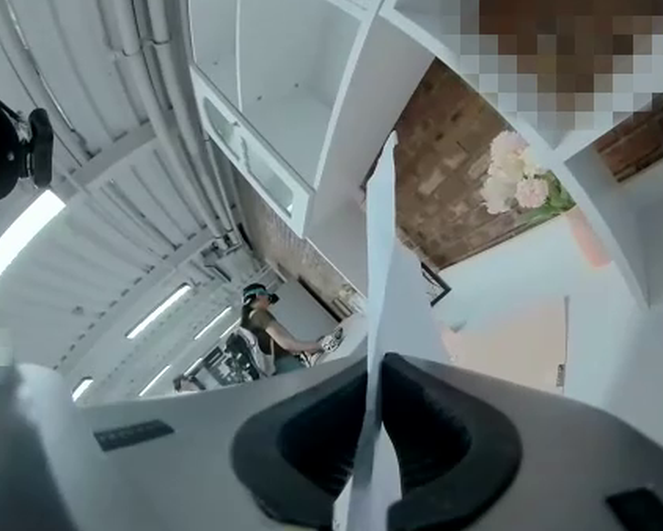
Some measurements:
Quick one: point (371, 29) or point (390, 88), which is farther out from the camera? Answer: point (390, 88)
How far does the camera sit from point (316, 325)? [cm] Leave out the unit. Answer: 287.5
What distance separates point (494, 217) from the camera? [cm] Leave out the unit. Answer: 55.6
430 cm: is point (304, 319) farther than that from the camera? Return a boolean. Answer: False
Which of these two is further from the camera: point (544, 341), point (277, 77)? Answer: point (277, 77)
